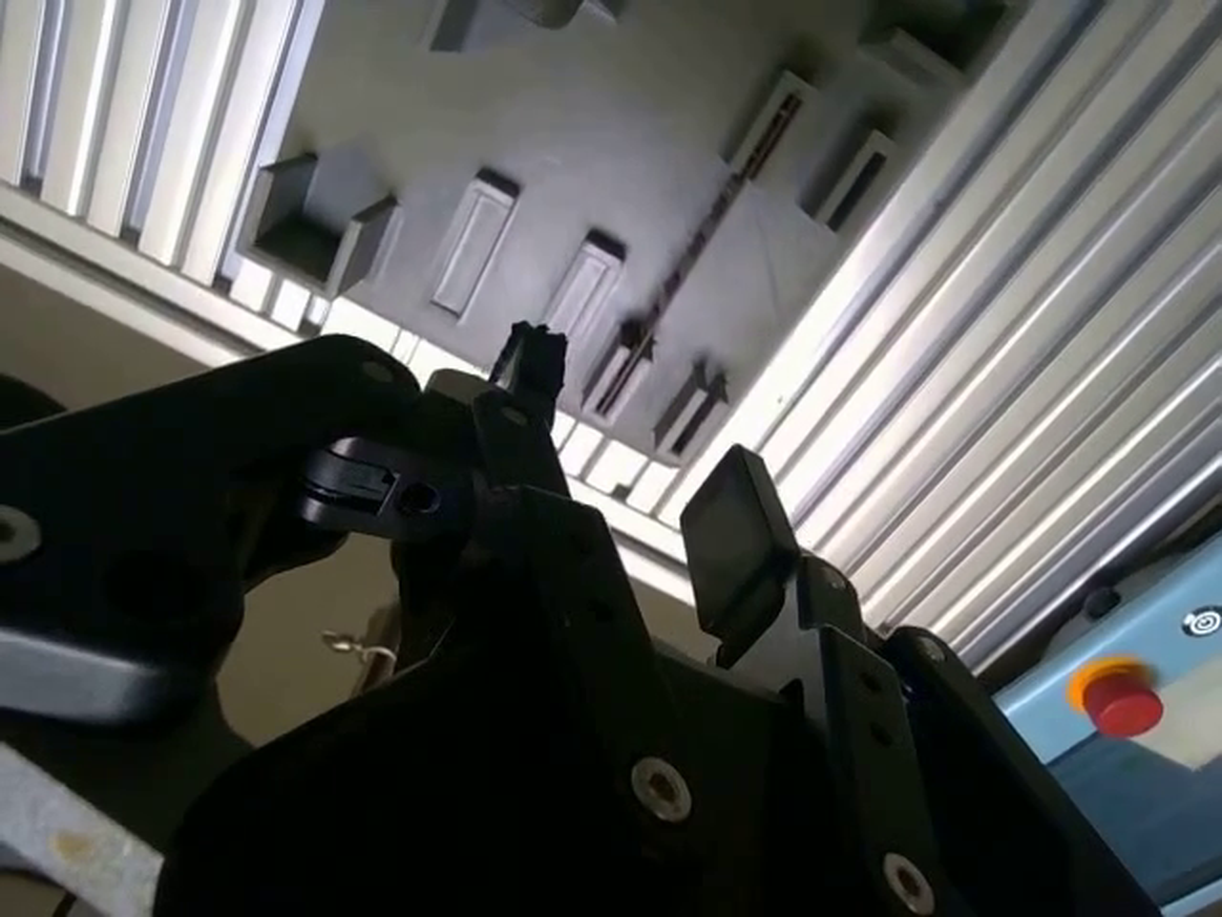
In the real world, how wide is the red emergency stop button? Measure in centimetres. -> 2.8 cm
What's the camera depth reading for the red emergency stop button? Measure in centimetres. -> 32.7 cm
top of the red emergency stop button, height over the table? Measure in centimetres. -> 6.5 cm
